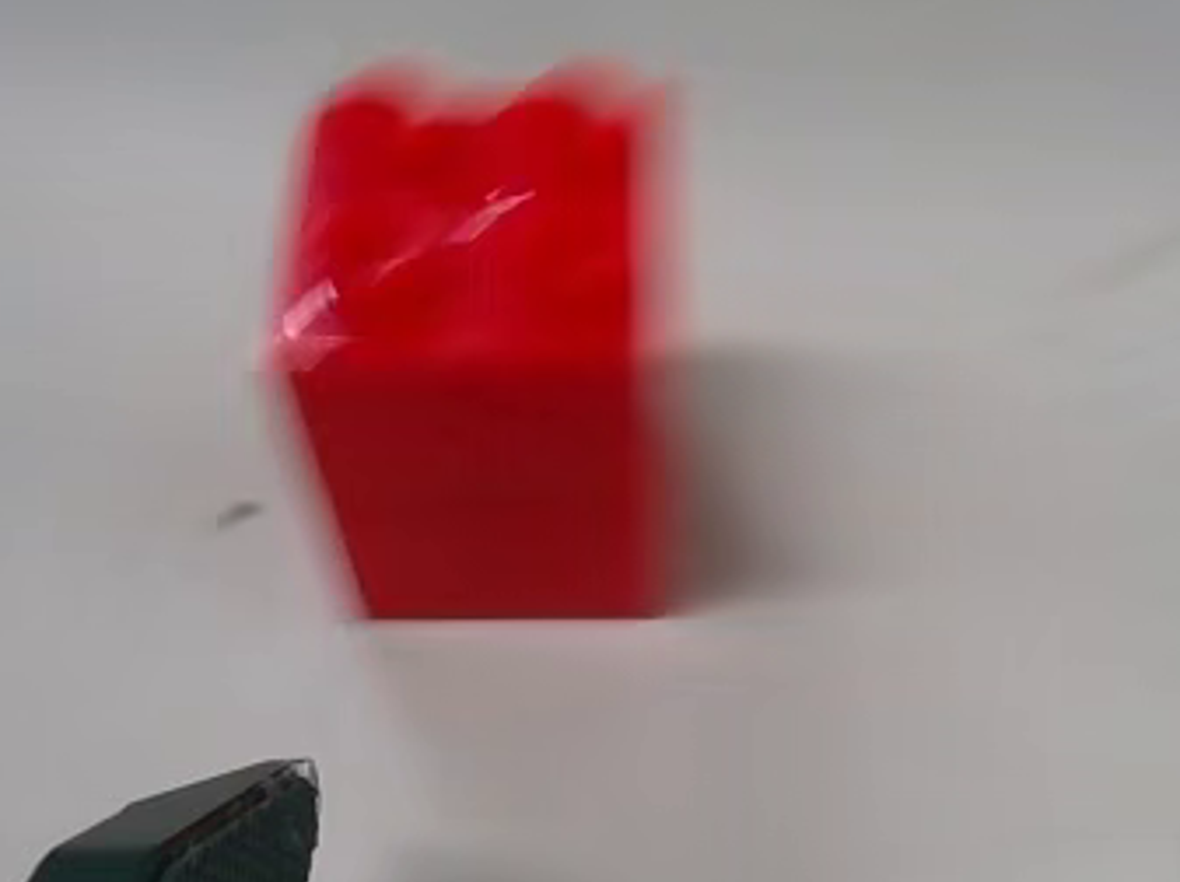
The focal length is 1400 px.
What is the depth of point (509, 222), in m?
0.103
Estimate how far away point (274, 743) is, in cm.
11.8
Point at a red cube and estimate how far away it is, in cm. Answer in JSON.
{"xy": [477, 334], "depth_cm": 9.8}
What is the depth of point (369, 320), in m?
0.099
